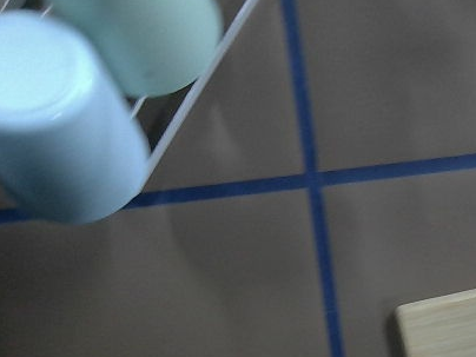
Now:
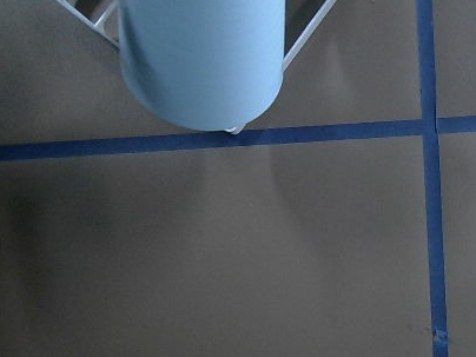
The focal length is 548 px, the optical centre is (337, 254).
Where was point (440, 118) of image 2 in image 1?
[322, 172]
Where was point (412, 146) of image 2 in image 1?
[299, 199]
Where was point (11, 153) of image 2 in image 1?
out of view
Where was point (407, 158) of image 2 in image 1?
[295, 211]
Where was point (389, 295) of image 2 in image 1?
[289, 336]
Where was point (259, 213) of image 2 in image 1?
[165, 270]
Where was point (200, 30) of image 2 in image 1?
[41, 161]
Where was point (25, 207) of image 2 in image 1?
out of view
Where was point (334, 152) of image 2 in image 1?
[227, 210]
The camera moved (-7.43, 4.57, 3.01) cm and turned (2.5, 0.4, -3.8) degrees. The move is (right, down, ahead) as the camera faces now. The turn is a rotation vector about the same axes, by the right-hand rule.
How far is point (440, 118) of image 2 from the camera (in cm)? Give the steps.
Match in image 1: (322, 172)
Lens distortion: small
Without the rotation = (322, 172) rotated by (-2.5, -0.4, 3.8) degrees = (323, 195)
Parallax in x = 323 - 440 = -117 px
Pixels from centre = 323 - 337 = -14 px
Depth = (focal length * move right - pixels from centre * move ahead) / parallax = (548 * (-7.43) - (-14) * 3.01) / (-117) = (-4071.64 - (-42.14)) / (-117) = -4029.5 / (-117) = 34.4 cm
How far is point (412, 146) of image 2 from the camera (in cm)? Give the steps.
Match in image 1: (299, 199)
Lens distortion: small
Without the rotation = (299, 199) rotated by (-2.5, -0.4, 3.8) degrees = (298, 221)
Parallax in x = 298 - 412 = -114 px
Pixels from centre = 298 - 337 = -39 px
Depth = (focal length * move right - pixels from centre * move ahead) / parallax = (548 * (-7.43) - (-39) * 3.01) / (-114) = (-4071.64 - (-117.39)) / (-114) = -3954.25 / (-114) = 34.7 cm
